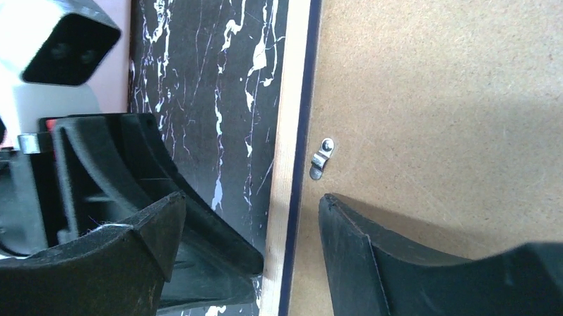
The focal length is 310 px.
- What's the camera's distance to the brown backing board at [438, 105]?
a: 5.6cm b: 24.6cm c: 11.7cm
- c
- Should the end effector go left or right so it's aligned with the brown backing board at [438, 105]?
a: right b: left
- a
- sideways offset the small metal clip at [321, 156] vs gripper
a: 3.7cm to the left b: 3.7cm to the right
- b
- What's the remaining forward stroke to the small metal clip at [321, 156]?
- 2.1cm
